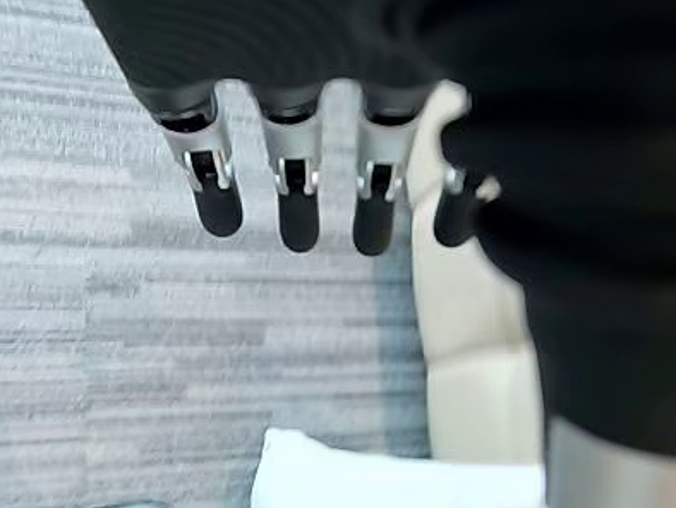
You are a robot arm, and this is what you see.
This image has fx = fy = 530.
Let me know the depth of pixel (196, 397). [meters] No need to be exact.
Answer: 0.60 meters.
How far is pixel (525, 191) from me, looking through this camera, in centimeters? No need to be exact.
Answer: 6 centimeters.
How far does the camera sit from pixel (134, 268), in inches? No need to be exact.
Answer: 25 inches.
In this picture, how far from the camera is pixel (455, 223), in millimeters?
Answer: 159 millimeters.
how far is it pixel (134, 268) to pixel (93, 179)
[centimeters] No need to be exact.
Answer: 11 centimeters.
